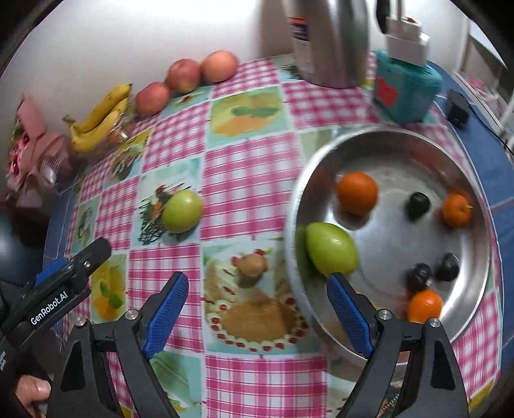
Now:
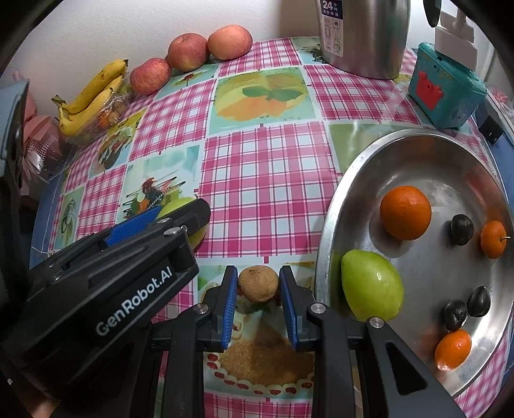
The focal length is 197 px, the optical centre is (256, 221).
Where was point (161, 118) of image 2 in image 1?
[166, 136]
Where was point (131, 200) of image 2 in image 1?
[146, 204]
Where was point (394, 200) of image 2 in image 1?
[345, 184]
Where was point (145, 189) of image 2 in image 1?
[158, 194]
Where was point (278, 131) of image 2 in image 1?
[261, 142]
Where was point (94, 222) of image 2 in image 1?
[113, 224]
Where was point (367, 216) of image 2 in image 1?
[329, 200]
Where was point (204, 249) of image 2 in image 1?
[207, 234]
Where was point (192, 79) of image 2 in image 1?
[190, 101]
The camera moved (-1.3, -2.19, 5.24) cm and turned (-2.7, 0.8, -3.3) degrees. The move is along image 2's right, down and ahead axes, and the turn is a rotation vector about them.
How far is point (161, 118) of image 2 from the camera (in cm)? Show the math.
Match in image 1: (166, 136)
Lens distortion: too large to triangulate
Depth ≈ 22.9 cm
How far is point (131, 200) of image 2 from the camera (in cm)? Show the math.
Match in image 1: (146, 204)
Lens distortion: too large to triangulate
Depth ≈ 20.0 cm
